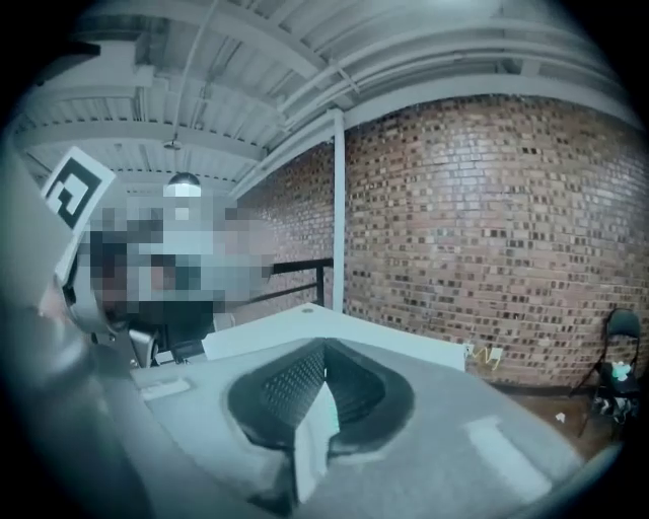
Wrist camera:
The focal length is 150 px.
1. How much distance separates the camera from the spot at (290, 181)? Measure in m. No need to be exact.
2.0 metres
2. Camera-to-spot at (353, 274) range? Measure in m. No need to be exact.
1.4 metres
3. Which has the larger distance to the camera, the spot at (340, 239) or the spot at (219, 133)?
The spot at (219, 133)
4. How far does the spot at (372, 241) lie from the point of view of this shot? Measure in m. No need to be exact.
1.3 metres
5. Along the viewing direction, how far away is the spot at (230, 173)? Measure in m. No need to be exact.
3.1 metres
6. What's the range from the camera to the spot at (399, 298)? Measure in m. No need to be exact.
1.2 metres
